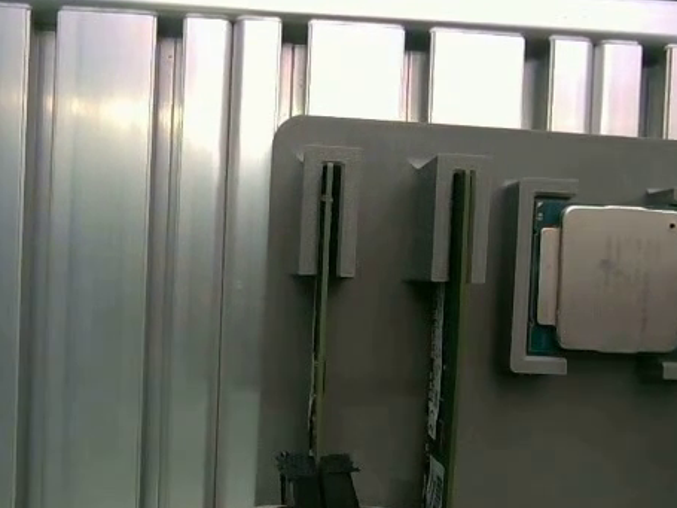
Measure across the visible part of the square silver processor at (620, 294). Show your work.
Actual size ~ 4.3 cm
Edges: (619, 352), (622, 208)
Size in pixels = sqrt((622 - 619)**2 + (352 - 208)**2) = 144 px
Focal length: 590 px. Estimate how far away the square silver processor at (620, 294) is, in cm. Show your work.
Depth = focal length * actual size / size in pixels = 590 * 4.3 / 144 = 17.6 cm
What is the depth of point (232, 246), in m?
0.188
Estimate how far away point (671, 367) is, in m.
0.176
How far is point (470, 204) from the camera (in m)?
0.159
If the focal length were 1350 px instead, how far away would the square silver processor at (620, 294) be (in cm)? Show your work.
Depth = focal length * actual size / size in pixels = 1350 * 4.3 / 144 = 40.3 cm
